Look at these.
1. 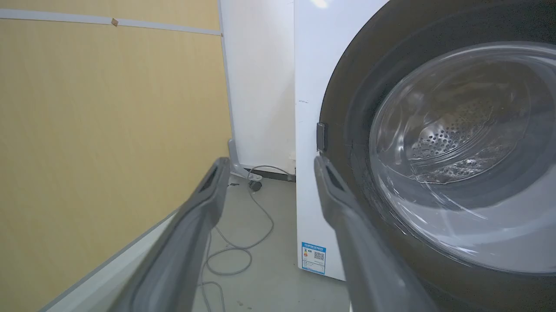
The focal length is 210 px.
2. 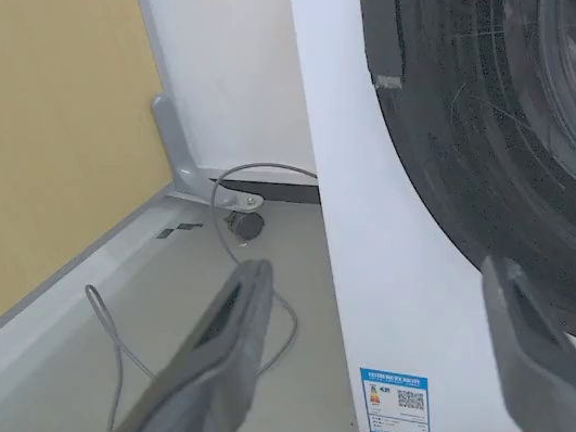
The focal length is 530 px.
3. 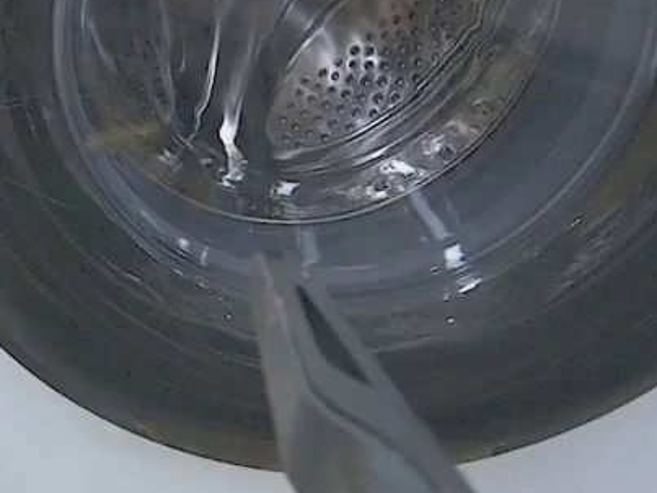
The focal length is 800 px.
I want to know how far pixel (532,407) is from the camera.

0.504m

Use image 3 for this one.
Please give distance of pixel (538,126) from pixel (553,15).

0.062m

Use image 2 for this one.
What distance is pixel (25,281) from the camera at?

0.880m

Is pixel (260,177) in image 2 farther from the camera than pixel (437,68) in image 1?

Yes

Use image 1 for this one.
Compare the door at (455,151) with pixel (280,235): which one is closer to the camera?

The door at (455,151)

